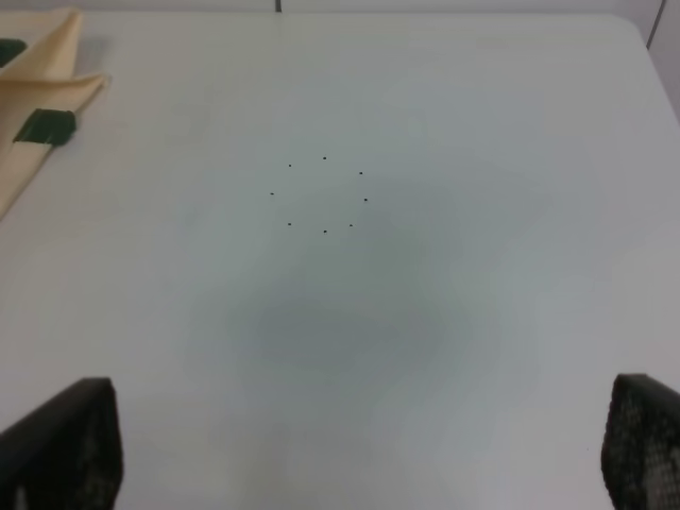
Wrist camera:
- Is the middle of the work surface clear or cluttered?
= The middle of the surface is clear, with no objects resting on it.
- Of the bag at (x=32, y=118) and point (x=227, y=367), which one is farther from the camera?
= bag at (x=32, y=118)
- Let me check the distance from the bag at (x=32, y=118) to point (x=242, y=485). Use inches.
= 16.4
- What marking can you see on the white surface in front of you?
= There is a rough ring of small black dots on it.
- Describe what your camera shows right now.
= I see a mostly bare, pale tabletop with a small ring of black dots on it. A cream fabric item with dark green patches is partly in view at the upper left. Two dark, blurry shapes that look like my gripper fingers show at the lower left and lower right.
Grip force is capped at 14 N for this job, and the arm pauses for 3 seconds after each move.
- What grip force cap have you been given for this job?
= My grip force is capped at 14 N.
